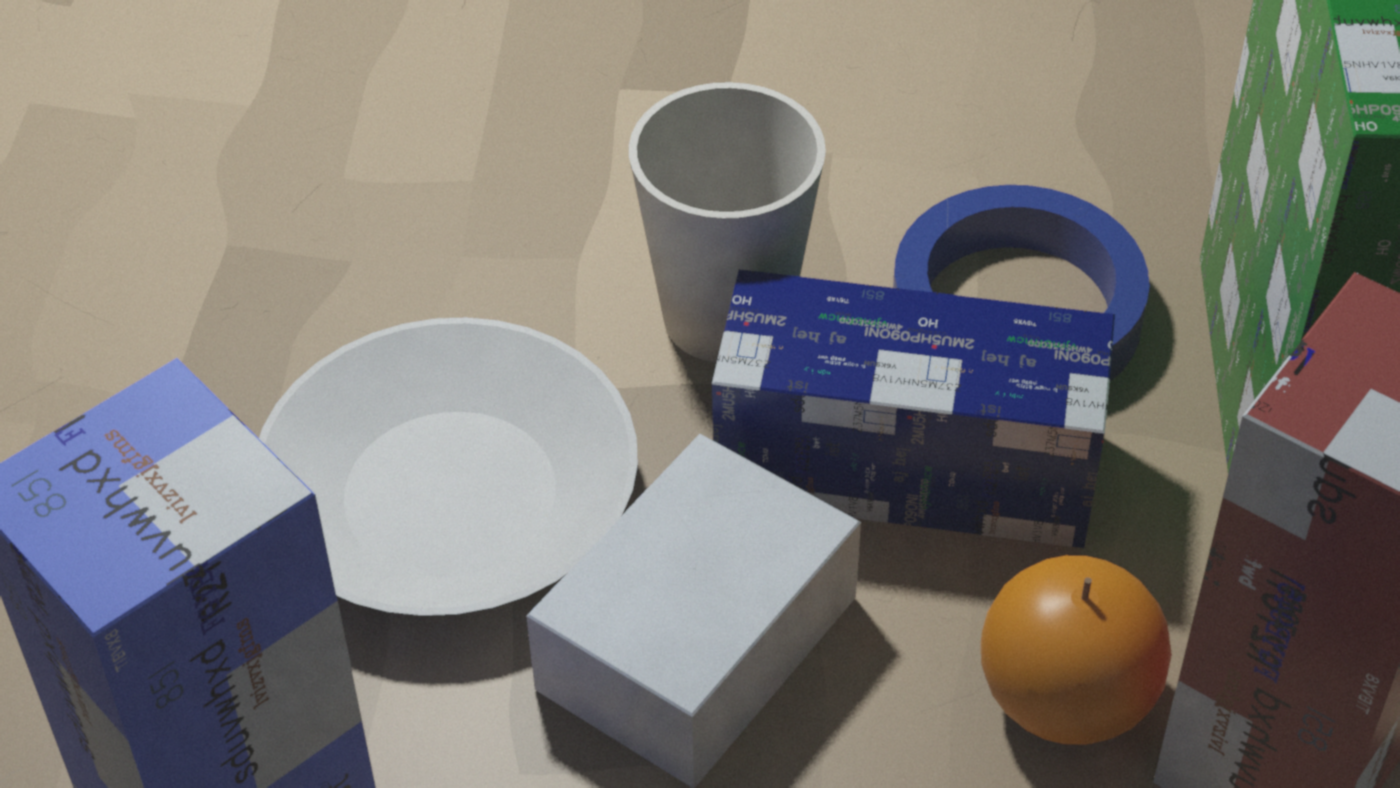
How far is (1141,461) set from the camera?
3.106 feet

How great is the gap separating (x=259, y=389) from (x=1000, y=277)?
0.307 meters

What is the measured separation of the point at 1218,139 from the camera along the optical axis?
3.498 ft

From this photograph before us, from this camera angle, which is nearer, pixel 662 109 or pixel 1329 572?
pixel 1329 572

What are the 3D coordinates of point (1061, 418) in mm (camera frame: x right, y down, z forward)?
(129, 9, 871)

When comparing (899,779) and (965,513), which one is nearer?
(899,779)

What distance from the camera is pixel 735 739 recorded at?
33.99 inches

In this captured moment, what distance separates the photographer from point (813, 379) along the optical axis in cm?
88.4

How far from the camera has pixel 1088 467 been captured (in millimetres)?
883

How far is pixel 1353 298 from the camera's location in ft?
2.399

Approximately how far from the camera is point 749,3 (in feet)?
3.706

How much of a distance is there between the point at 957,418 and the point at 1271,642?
0.523ft

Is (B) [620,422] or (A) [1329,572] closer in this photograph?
(A) [1329,572]

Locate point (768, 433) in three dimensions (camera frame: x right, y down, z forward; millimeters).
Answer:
(25, 15, 900)

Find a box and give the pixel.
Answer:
(918,403)

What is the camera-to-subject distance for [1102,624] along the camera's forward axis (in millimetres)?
823

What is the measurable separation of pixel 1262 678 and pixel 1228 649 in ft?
0.046

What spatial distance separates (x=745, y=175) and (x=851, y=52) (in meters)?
0.153
